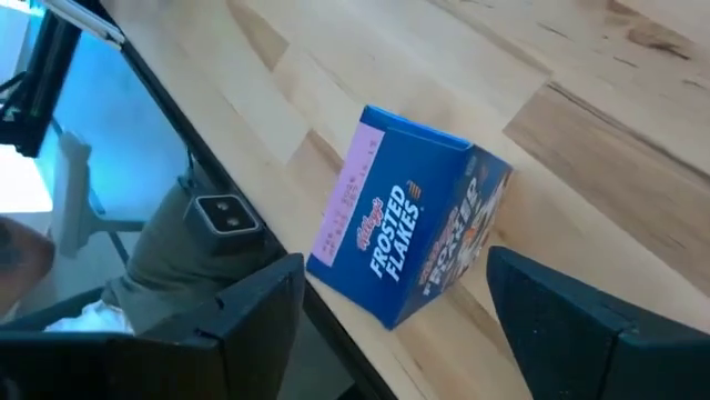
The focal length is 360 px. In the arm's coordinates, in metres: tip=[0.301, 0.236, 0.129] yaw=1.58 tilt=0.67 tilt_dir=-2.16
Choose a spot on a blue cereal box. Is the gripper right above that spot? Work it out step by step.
Blue cereal box: pixel (417, 192)
Going straight down, the gripper lands at: (417, 254)
Error right in the image ≈ 0.000 m
Error up in the image ≈ 0.021 m
Image right, in the arm's axes = (cos(yaw), sin(yaw)) = (cos(1.58), sin(1.58)) = (-0.009, 1.000)
Image up, in the arm's axes = (-sin(yaw), cos(yaw)) = (-1.000, -0.009)
Move = error right × image right + error up × image up = 0.000 × (-0.009, 1.000) + 0.021 × (-1.000, -0.009) = (-0.021, 0.000) m
Goal = tip + move = (0.301, 0.236) + (-0.021, 0.000) = (0.280, 0.236) m
Distance to move = √((-0.021)² + 0.000²) = 0.021 m
Lined up (within 0.02 m)? 0.021 ≥ 0.02, so no
